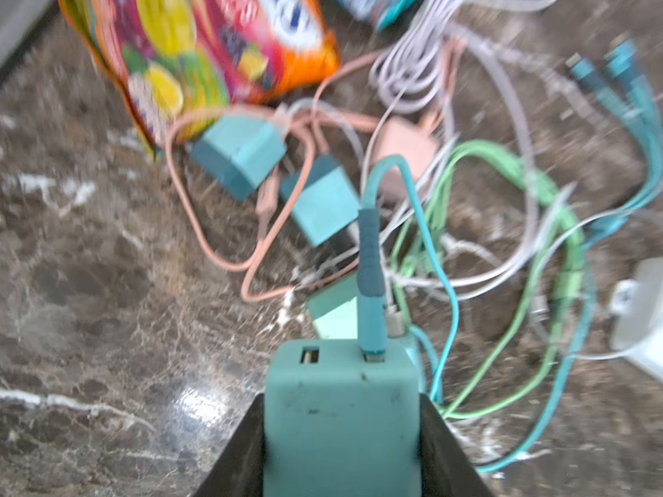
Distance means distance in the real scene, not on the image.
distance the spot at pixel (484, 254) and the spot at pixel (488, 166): ~7 cm.
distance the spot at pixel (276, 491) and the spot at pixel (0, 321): ~22 cm.
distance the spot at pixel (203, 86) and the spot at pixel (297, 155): ~7 cm.
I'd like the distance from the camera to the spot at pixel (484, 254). ~22 cm.
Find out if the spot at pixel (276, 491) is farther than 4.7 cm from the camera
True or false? True.
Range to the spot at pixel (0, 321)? ~19 cm.
